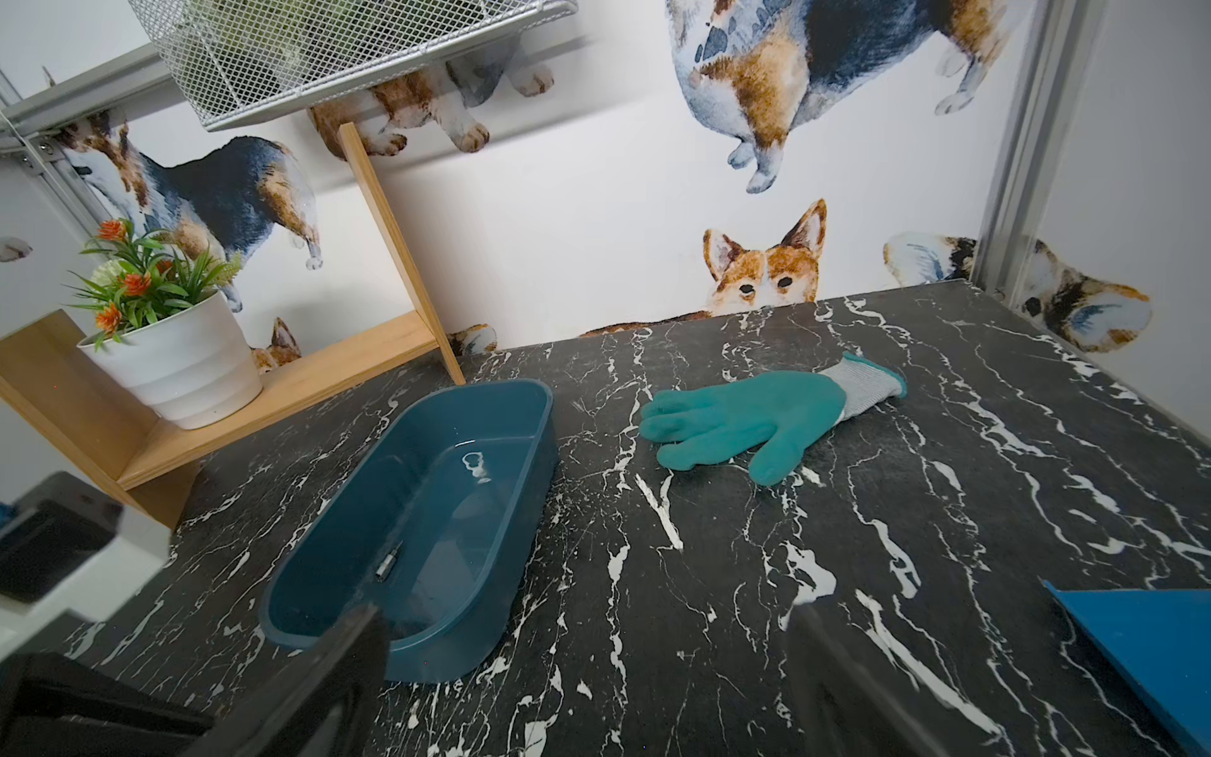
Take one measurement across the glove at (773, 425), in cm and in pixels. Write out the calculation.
Physical size ≈ 18.7 cm
Endpoints: (659, 449), (872, 406)
Size in the image = √((872 - 659)² + (449 - 406)²) = 217 px
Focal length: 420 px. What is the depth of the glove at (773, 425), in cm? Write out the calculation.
Distance from the camera = focal length × physical size / size in the image = 420 × 18.7 / 217 = 36.2 cm
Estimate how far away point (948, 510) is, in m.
0.282
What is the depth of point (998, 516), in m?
0.272
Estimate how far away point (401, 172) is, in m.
0.574
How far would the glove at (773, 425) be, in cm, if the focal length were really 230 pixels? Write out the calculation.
Distance from the camera = focal length × physical size / size in the image = 230 × 18.7 / 217 = 19.8 cm
